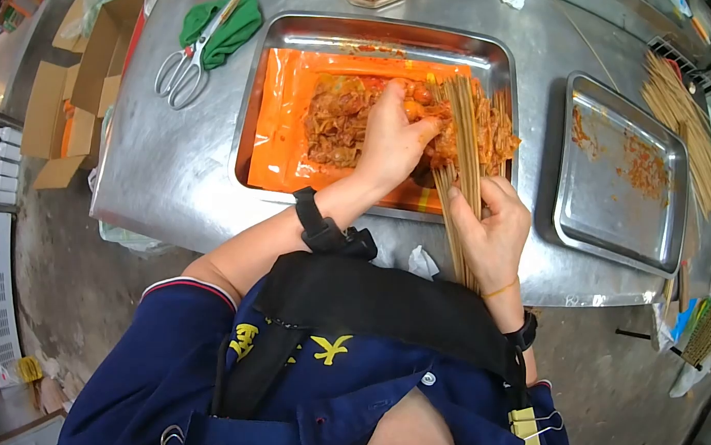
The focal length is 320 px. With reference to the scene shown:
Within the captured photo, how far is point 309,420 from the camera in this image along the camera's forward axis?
13.4 cm

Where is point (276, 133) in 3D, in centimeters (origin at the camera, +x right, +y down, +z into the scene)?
(-11.4, -12.7, 43.5)

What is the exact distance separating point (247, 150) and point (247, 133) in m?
0.03

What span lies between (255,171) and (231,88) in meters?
0.15

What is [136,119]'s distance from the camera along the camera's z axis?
0.45 m

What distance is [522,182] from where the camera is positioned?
43.8cm

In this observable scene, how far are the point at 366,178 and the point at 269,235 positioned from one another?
109mm

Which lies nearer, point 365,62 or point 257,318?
point 257,318

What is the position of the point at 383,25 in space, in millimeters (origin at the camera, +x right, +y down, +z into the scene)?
(49, -299, 420)

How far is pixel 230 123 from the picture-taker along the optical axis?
442mm

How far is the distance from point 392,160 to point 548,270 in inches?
12.91

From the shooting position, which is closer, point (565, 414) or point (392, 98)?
point (392, 98)

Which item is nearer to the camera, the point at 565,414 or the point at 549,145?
the point at 549,145

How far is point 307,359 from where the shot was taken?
0.19 m

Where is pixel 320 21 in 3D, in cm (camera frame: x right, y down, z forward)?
(-5.0, -30.9, 41.8)

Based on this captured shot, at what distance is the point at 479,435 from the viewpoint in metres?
0.14

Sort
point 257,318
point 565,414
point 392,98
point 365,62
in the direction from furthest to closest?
point 565,414
point 365,62
point 392,98
point 257,318

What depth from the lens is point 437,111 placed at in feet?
1.00

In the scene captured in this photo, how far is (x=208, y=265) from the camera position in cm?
29.2

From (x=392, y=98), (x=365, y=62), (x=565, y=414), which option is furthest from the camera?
(x=565, y=414)

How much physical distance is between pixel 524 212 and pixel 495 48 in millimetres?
300

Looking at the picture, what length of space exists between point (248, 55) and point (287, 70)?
9.1 cm

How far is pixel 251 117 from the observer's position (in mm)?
421
